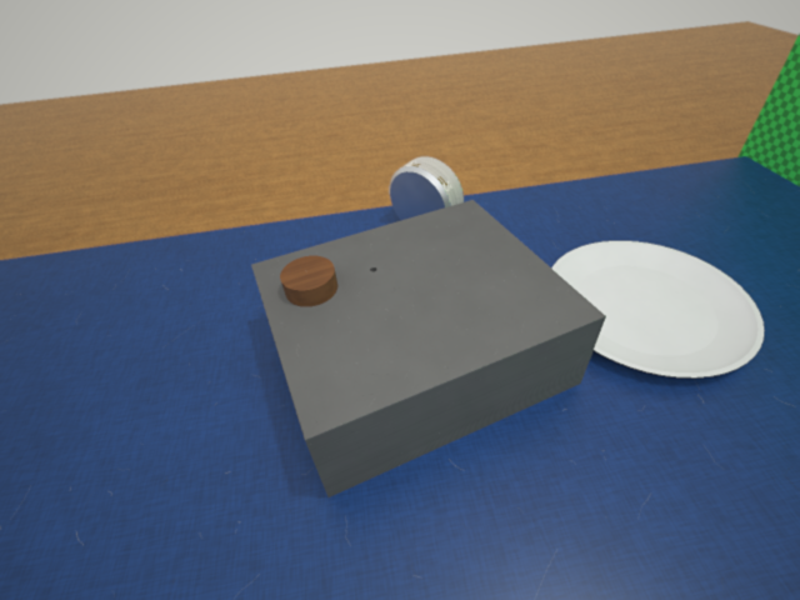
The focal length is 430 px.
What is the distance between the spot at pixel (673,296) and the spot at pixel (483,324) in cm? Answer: 23.4
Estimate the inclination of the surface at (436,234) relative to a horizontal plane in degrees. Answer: 0
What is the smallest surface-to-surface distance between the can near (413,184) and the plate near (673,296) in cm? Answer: 11.8
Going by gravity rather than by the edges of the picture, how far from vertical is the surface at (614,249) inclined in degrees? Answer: 67
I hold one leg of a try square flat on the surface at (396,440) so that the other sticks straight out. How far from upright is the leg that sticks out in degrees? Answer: 90
